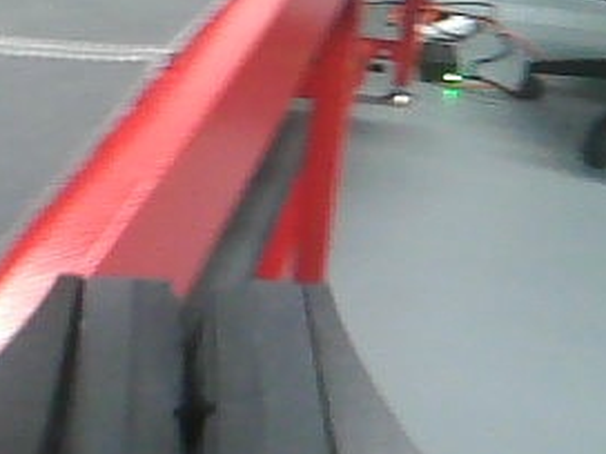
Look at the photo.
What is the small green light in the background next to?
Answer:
Some cables and a dark device
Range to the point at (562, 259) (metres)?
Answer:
About 2.11 m
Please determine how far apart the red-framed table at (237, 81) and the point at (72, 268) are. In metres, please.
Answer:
About 0.24 m
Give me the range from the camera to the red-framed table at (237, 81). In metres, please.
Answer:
About 0.62 m
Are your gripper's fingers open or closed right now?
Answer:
They look closed.
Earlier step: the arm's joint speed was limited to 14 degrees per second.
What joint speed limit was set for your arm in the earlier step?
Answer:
The joint speed limit was set to 14 degrees per second.
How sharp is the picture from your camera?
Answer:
The picture is blurry and low in detail.
